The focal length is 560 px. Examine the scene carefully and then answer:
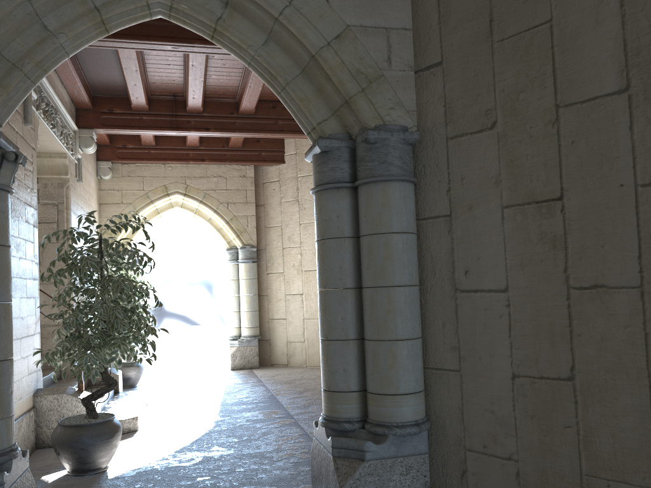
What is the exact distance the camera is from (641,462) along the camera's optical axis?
1.91 metres

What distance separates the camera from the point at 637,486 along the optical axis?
6.30 ft

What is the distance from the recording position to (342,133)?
8.43 ft

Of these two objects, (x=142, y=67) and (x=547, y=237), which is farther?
(x=142, y=67)

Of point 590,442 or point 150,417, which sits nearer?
point 590,442

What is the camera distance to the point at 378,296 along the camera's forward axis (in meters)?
2.45

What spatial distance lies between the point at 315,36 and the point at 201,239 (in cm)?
768

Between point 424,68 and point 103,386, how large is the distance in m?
4.54

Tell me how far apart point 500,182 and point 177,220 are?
8.12m

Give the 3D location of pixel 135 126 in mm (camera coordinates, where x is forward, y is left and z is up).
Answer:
(6267, 2112, 1604)

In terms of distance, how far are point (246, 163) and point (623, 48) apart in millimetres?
6553

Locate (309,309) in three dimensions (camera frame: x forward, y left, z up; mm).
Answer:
(7926, 219, -557)

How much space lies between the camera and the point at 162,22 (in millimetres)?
4154

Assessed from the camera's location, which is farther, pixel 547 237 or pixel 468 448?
pixel 468 448

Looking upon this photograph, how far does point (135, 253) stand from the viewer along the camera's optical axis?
12.1 ft

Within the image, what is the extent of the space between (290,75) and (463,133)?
0.82m

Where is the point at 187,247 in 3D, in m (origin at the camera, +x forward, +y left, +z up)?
(9.73, 2.39, 0.39)

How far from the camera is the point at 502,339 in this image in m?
2.29

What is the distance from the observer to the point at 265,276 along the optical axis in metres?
8.33

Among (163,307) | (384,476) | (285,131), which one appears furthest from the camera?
(163,307)

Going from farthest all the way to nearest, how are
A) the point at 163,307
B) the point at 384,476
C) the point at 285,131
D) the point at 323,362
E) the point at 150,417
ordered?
the point at 163,307
the point at 285,131
the point at 150,417
the point at 323,362
the point at 384,476

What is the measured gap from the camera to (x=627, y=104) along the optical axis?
6.35 ft

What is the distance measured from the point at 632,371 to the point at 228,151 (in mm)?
6832
